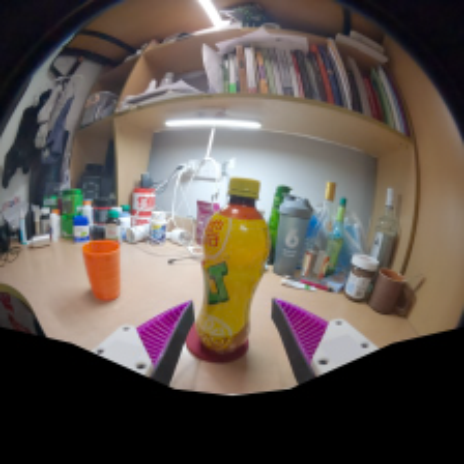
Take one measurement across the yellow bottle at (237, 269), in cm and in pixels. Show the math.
Physical span ≈ 5.5 cm
Endpoints: (201, 265), (261, 273)
Span in pixels = √((261 - 201)² + (273 - 265)²) = 61 px
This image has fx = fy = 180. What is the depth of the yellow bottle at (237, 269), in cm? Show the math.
Distance = focal length × physical span / span in pixels = 180 × 5.5 / 61 = 16.2 cm
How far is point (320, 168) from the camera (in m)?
0.65
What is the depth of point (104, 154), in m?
0.78
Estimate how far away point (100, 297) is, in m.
0.24
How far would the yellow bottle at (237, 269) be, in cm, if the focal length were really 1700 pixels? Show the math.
Distance = focal length × physical span / span in pixels = 1700 × 5.5 / 61 = 153.3 cm
